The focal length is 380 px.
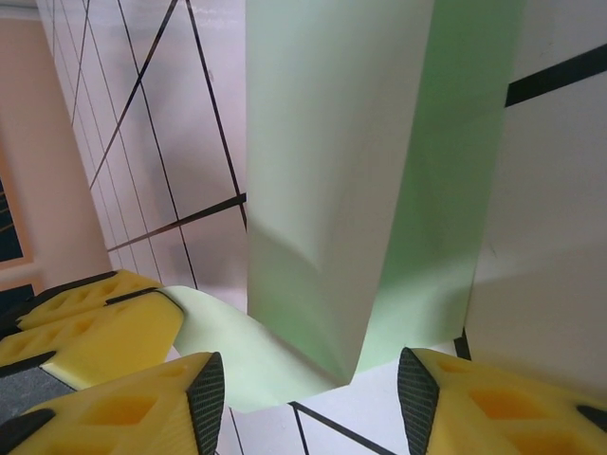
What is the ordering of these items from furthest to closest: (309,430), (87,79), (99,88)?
(87,79), (99,88), (309,430)

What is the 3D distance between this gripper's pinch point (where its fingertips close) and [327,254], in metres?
0.043

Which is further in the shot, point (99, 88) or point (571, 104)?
point (99, 88)

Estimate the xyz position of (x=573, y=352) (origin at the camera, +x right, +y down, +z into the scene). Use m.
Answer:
(0.053, 0.024, 0.072)

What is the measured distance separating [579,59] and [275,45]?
3.54 inches

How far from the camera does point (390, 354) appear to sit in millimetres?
115

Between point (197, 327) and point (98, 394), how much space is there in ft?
0.253

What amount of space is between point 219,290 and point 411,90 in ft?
0.554

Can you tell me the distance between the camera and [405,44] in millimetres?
85

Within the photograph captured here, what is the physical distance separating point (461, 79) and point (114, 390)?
0.093 m

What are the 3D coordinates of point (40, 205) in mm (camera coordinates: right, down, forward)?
(-408, -41, 576)

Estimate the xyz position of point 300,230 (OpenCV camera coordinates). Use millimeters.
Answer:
(-1, 0, 136)

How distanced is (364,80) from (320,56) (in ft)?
0.063

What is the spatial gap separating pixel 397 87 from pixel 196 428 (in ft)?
0.287

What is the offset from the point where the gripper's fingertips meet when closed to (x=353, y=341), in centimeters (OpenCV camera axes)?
(1.5, 0.3, 3.5)

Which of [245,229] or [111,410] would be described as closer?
[111,410]

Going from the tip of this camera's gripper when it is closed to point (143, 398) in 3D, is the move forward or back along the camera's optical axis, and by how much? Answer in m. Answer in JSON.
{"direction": "back", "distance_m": 0.023}

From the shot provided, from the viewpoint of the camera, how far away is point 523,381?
0.232ft

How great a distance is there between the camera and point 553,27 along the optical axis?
63 mm

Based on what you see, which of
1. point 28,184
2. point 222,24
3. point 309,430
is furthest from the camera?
point 28,184

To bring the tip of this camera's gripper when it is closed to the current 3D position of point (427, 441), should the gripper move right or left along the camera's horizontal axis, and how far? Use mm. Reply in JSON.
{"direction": "right", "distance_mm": 23}

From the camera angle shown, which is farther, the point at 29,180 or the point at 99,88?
the point at 29,180

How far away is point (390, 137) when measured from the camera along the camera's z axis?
0.095m

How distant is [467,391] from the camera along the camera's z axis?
6.9 centimetres

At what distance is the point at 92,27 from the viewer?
321mm

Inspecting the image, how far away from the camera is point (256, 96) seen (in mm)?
140

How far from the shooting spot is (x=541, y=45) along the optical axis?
0.065 m
